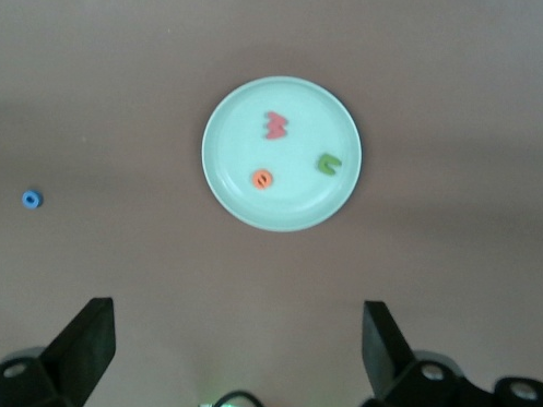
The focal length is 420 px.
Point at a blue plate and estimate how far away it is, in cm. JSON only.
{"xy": [281, 143], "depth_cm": 54.0}
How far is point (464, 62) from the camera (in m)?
0.50
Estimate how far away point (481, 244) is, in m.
0.56
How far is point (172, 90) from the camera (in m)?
0.54
